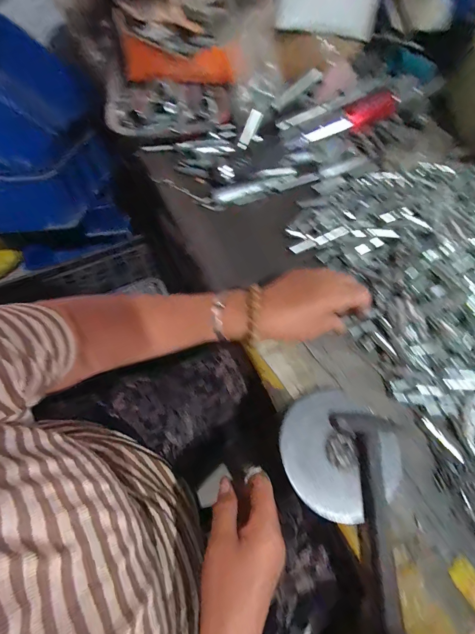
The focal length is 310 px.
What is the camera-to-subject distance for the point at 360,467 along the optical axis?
1.054 feet

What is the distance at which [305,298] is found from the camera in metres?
0.337

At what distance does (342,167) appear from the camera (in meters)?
0.483

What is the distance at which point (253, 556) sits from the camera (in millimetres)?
267

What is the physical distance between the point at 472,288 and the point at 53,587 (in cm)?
46.7

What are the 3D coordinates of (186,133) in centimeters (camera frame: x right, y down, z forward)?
(-7.9, -28.6, 48.1)

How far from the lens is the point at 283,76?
518mm

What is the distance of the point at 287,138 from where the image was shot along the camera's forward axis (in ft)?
1.491

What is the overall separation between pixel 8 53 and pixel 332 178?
686 mm

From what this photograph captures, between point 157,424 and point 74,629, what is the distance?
0.246 metres

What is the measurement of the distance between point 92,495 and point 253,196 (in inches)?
16.83

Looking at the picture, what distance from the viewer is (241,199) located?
0.470 meters

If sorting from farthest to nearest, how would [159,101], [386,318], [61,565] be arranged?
1. [159,101]
2. [386,318]
3. [61,565]

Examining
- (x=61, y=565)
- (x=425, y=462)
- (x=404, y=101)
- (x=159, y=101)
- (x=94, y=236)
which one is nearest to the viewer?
(x=61, y=565)

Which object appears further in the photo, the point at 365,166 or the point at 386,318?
the point at 365,166

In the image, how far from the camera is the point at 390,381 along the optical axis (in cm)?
36.1

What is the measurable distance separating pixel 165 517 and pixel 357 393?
0.888 feet

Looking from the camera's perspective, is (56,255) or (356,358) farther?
(56,255)

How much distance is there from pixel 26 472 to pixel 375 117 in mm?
616

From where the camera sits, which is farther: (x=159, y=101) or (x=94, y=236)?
(x=94, y=236)

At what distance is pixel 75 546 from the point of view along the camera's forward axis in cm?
22.8

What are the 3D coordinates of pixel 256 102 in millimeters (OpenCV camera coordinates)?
(30, -337, 484)

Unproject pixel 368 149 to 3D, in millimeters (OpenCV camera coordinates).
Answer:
(212, -271, 498)
